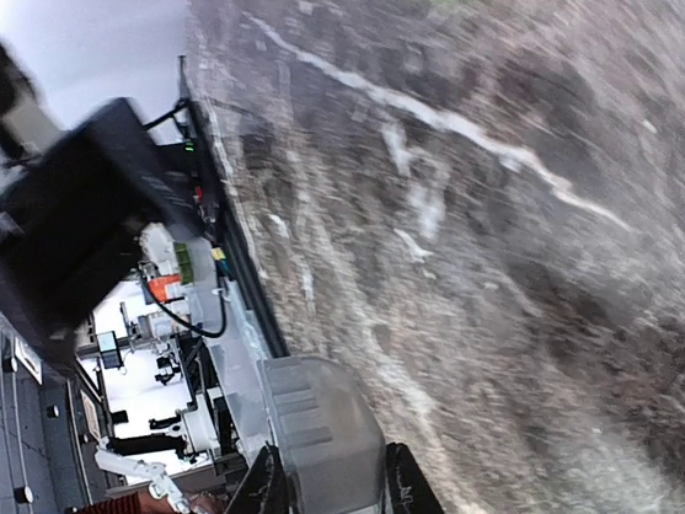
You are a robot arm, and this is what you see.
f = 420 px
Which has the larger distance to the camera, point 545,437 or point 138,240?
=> point 138,240
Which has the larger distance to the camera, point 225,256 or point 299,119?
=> point 225,256
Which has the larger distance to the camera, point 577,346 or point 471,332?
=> point 471,332
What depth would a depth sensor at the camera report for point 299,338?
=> 0.280 meters
